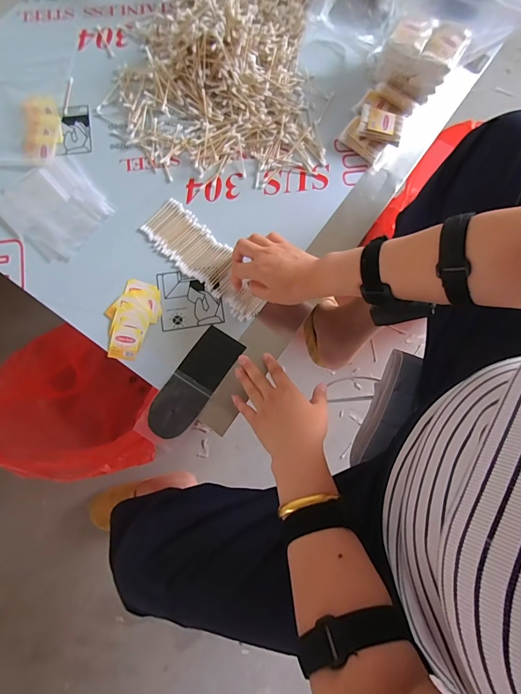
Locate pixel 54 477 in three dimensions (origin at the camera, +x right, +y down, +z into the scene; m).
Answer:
(-0.388, 0.243, 0.697)

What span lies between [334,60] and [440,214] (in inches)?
16.57

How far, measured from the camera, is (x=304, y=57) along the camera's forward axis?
65.9 cm

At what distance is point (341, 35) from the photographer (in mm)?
593

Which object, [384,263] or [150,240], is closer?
[384,263]

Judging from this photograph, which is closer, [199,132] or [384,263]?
[384,263]

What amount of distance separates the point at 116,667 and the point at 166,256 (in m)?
0.94

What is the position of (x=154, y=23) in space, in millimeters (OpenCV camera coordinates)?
(-188, -573, 613)

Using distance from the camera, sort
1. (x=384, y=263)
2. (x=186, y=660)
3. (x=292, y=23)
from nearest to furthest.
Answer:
(x=384, y=263), (x=292, y=23), (x=186, y=660)

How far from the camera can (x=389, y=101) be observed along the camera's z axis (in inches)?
23.29

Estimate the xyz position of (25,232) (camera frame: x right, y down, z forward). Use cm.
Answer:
(-35.8, -17.5, 54.5)

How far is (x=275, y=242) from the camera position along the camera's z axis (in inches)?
19.40

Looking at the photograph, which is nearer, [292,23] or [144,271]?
[144,271]

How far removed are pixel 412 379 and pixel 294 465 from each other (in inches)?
10.88

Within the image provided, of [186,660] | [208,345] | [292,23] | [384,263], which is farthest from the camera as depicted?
[186,660]

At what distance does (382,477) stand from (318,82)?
64.5cm

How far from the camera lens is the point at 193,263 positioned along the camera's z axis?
549mm

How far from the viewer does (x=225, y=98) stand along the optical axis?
0.58 m

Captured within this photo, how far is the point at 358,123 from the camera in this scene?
584 mm

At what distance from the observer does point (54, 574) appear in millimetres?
877

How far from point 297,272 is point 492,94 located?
52.68 inches

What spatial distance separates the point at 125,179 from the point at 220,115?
188mm

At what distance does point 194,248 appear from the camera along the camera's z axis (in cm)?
55.3
